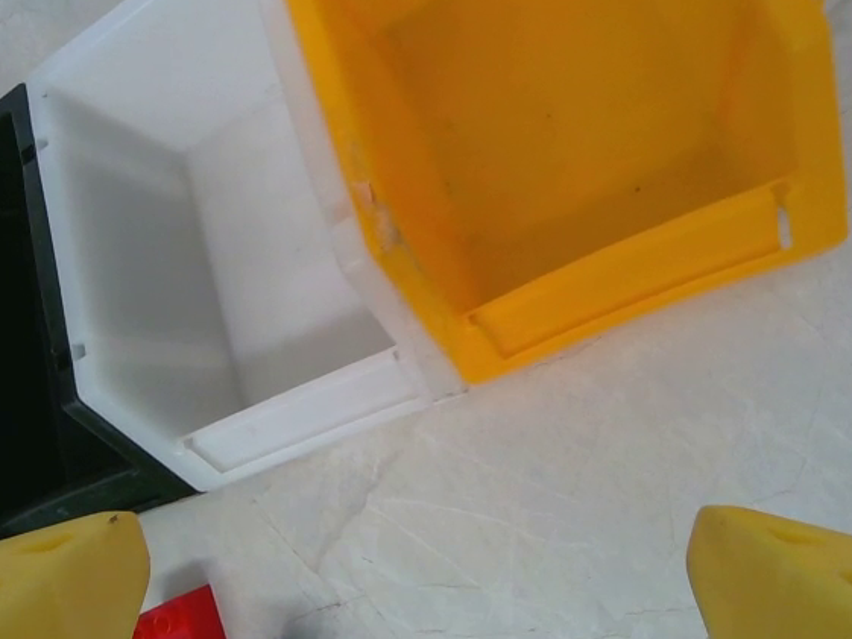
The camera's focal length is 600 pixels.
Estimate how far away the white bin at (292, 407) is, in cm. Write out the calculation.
Real size ≈ 18.8 cm
Edge pixels: (102, 18), (298, 454)
Size in the image = √((298 − 102)² + (454 − 18)²) = 478 px
Distance from the camera = focal length × real size / size in the image = 600 × 18.8 / 478 = 23.6 cm
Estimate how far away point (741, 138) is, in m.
0.197
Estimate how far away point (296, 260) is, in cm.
27.2
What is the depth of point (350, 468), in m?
0.251
